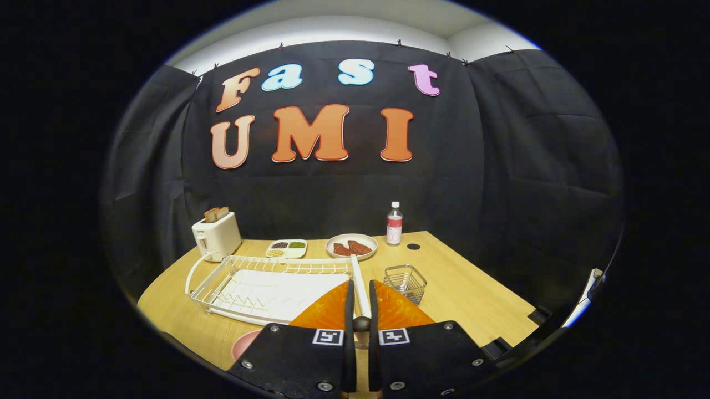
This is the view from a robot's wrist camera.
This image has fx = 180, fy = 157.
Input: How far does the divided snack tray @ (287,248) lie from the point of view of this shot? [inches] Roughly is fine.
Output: The divided snack tray @ (287,248) sits about 26 in away.
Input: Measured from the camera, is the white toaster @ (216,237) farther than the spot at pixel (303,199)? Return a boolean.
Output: false
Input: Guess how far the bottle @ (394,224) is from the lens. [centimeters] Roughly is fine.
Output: Roughly 67 cm from the viewpoint.
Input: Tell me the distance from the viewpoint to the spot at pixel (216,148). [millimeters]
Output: Around 675 mm.
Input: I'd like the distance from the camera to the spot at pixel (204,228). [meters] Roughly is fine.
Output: 0.45 m from the camera.
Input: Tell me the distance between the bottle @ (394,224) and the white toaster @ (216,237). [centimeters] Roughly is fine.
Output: About 66 cm.
